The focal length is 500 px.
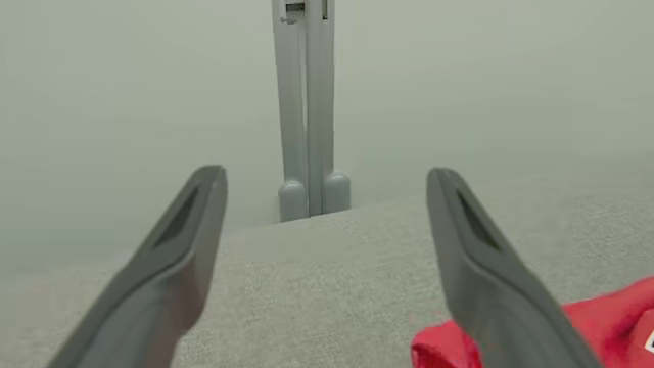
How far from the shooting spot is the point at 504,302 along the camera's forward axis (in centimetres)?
7.8

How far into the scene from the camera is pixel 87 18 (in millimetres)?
530

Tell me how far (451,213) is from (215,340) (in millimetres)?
240

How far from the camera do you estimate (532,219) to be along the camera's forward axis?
0.410m

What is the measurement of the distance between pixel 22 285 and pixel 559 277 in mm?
376

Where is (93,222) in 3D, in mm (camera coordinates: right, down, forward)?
(-309, 51, 652)

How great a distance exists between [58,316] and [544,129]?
742mm

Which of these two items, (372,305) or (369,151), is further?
(369,151)

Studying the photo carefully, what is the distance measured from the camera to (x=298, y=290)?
337 millimetres

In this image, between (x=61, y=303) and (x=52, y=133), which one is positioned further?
(x=52, y=133)

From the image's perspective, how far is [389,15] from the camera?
638 mm

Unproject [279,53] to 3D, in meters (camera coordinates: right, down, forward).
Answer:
(-0.060, -0.165, 0.620)

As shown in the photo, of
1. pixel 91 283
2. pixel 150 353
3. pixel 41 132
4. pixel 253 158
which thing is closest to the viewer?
pixel 150 353

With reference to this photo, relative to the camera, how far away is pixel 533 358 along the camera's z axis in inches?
2.74

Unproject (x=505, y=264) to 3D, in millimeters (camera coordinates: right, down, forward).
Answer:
(29, 13, 83)

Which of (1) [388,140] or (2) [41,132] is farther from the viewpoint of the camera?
(1) [388,140]

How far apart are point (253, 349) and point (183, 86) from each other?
398mm

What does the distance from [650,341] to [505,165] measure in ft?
2.004

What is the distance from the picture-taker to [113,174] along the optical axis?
629 millimetres

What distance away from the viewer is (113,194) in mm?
643

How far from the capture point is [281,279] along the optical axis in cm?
35.1

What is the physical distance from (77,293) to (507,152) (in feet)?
2.209

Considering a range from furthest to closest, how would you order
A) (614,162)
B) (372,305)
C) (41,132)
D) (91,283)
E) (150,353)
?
(41,132) → (614,162) → (91,283) → (372,305) → (150,353)
